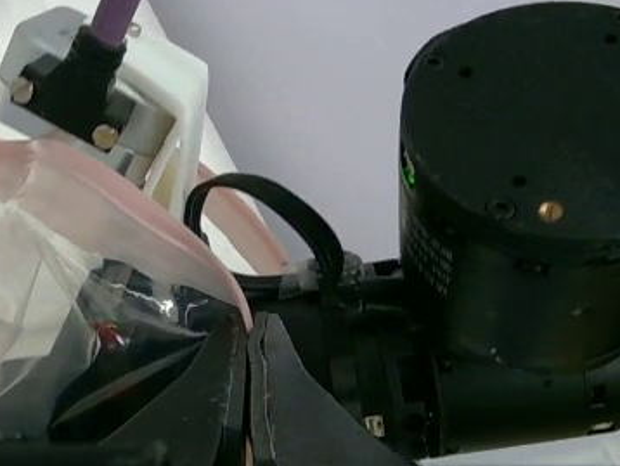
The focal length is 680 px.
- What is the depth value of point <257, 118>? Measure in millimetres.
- 764 mm
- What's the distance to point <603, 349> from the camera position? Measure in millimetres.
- 147 mm
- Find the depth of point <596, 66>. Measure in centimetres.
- 12.5 cm
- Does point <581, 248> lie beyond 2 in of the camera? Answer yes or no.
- Yes
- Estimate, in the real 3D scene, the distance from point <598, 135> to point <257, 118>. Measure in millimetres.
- 665 mm
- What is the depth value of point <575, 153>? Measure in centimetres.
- 11.7 cm
